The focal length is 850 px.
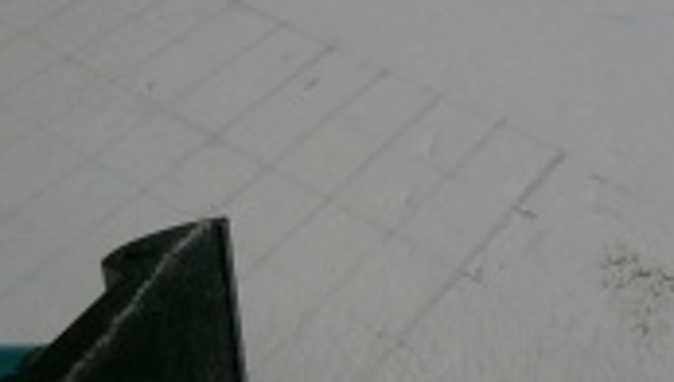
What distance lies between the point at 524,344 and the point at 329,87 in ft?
0.33

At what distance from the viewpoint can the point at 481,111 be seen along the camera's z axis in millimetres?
230

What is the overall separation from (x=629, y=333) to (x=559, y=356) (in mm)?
17

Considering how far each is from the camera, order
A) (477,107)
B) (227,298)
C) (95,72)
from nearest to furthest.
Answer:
(227,298) < (477,107) < (95,72)

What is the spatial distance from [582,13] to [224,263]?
18.9cm

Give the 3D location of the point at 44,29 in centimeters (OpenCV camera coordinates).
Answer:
(-8.4, -4.7, 27.1)

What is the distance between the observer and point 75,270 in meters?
0.20

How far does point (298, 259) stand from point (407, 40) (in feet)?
0.29

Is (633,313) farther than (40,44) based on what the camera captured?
No

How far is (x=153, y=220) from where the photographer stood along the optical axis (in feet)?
0.69

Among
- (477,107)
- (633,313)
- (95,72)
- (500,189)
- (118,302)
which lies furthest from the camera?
(95,72)

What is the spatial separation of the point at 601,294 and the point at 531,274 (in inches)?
0.65

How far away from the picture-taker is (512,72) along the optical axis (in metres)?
0.24

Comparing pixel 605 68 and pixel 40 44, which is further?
pixel 40 44

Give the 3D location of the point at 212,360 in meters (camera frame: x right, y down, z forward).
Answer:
(-0.013, 0.019, 0.098)

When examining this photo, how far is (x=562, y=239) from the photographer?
195mm

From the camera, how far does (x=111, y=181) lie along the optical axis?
0.729ft

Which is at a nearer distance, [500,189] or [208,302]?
[208,302]

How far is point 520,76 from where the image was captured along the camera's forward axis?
23.9 centimetres

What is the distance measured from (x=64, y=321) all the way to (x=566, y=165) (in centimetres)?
12.3

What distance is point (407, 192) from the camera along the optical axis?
0.21 meters

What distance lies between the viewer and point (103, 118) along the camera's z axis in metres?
0.24

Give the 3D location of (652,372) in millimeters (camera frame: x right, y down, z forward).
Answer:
(66, 38, 168)
